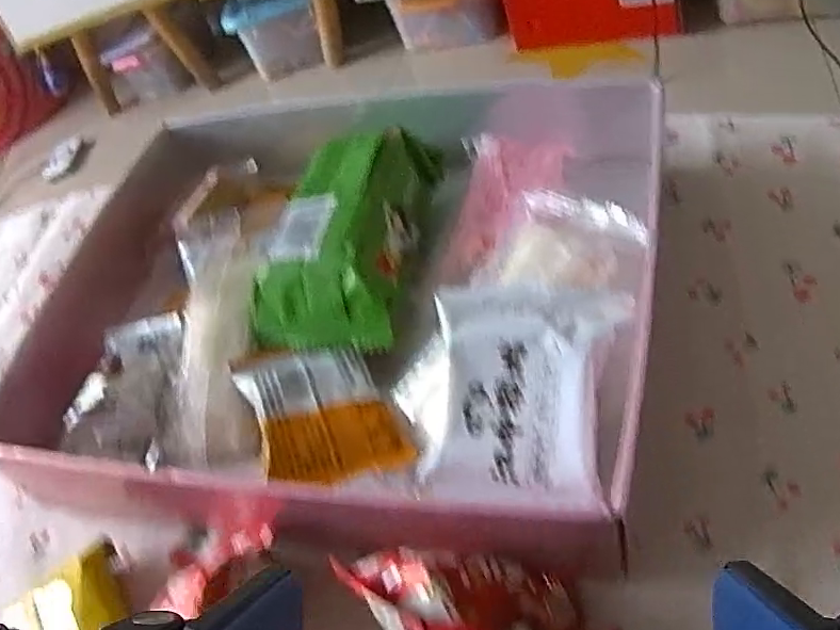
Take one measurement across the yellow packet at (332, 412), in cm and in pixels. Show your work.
Physical size ~ 4.1 cm
Edge pixels: (262, 436), (381, 397)
Size in pixels = sqrt((381 - 262)**2 + (436 - 397)**2) = 125 px
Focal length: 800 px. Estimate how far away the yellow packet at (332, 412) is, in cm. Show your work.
Depth = focal length * physical size / size in pixels = 800 * 4.1 / 125 = 26.2 cm
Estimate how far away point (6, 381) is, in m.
0.278
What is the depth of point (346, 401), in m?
0.259
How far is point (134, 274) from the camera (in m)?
0.350
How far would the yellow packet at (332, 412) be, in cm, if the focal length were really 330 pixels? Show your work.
Depth = focal length * physical size / size in pixels = 330 * 4.1 / 125 = 10.8 cm
